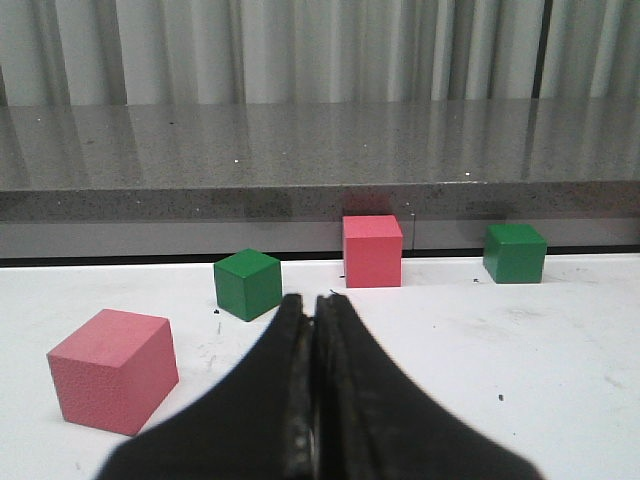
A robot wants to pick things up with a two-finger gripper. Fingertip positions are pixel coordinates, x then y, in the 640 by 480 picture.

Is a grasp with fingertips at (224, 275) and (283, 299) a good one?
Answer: Yes

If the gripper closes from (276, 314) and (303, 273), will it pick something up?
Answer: No

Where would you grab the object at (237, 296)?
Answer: [[204, 290], [292, 287]]

